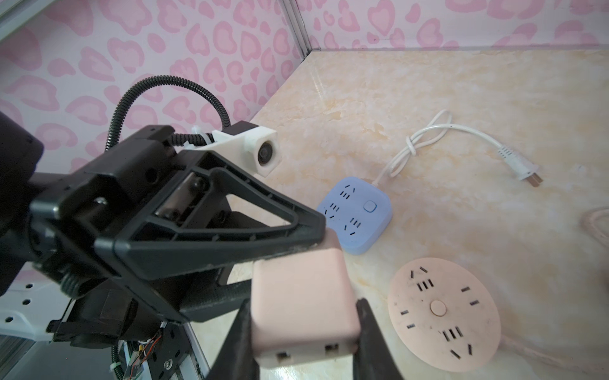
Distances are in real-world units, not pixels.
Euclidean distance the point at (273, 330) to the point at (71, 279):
11 cm
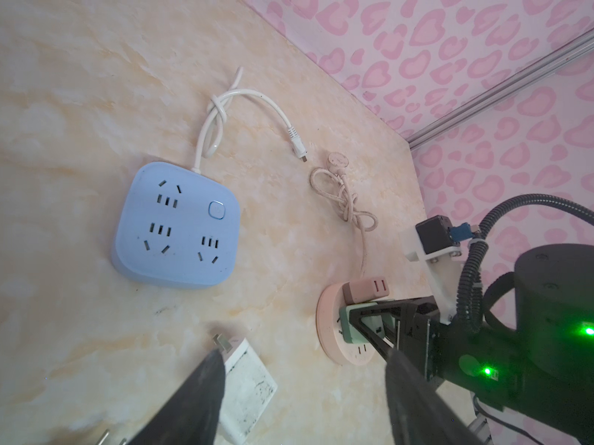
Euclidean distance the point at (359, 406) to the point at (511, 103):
77 cm
